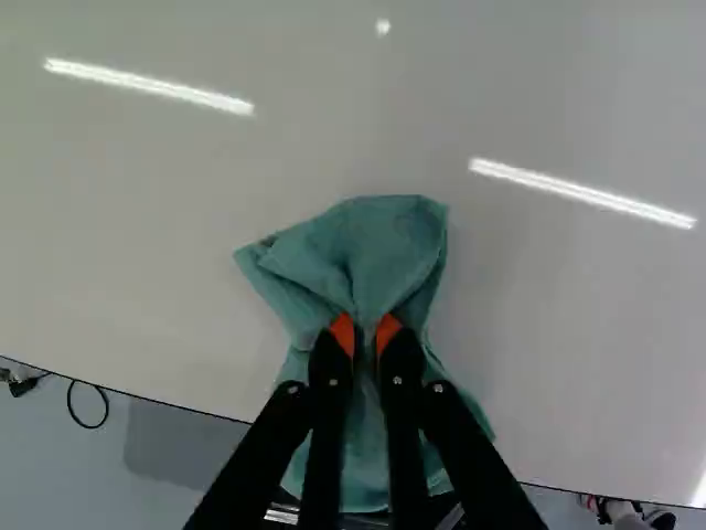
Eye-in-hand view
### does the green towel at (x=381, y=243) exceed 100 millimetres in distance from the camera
yes

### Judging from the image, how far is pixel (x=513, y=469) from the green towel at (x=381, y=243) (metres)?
Somewhere around 0.218 metres.

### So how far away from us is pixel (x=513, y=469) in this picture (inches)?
Pixel (x=513, y=469) sits about 8.3 inches away.

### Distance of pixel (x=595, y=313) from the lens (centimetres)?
Maybe 20.4 centimetres.

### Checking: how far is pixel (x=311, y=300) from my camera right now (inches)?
Close to 7.0 inches.

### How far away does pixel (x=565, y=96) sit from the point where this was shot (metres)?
I'd estimate 0.197 metres.

